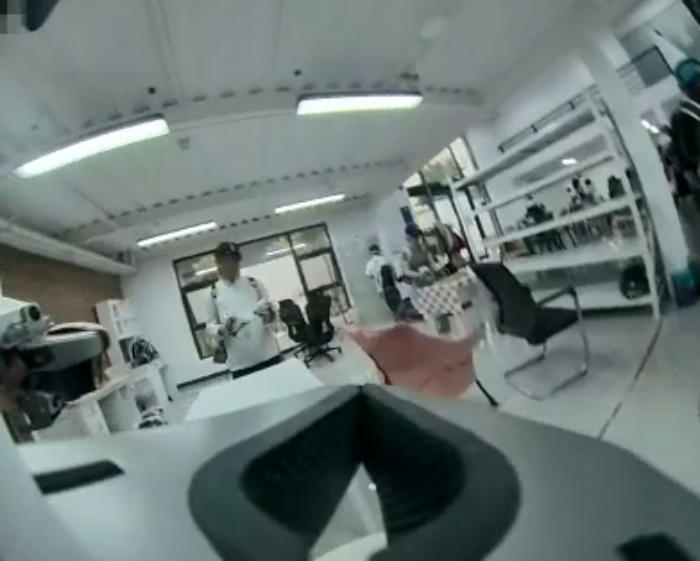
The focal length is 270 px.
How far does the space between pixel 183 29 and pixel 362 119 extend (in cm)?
199.8

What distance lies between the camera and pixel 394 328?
1.331 meters

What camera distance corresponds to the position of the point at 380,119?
8.968ft

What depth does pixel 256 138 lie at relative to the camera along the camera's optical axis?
2427 millimetres

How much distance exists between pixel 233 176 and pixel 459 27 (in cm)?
287.4

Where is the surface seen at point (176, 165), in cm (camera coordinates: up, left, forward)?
(113.1, 180.4, 235.9)

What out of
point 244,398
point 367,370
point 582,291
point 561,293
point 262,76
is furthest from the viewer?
point 367,370

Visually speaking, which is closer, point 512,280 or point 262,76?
point 512,280

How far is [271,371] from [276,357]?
445 mm

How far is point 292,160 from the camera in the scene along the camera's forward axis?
3.124 metres

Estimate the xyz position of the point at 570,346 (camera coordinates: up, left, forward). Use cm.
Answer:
(-58.1, -175.6, 178.1)

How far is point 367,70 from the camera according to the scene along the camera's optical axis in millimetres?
1874

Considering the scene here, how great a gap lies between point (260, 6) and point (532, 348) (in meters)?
3.220

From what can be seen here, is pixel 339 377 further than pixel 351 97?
Yes

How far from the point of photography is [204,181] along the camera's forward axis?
289.0 centimetres

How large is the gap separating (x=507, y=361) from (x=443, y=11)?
2.858 metres

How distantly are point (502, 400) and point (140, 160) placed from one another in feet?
11.750

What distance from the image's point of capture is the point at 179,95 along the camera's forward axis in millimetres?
1514

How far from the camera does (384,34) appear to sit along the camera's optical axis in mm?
1502

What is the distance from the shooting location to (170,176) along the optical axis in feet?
8.174

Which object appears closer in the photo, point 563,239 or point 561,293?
point 561,293

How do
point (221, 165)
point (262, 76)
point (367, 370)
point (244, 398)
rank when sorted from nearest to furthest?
1. point (244, 398)
2. point (262, 76)
3. point (221, 165)
4. point (367, 370)

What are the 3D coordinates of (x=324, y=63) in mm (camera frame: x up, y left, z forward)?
(1648, 213, 1677)
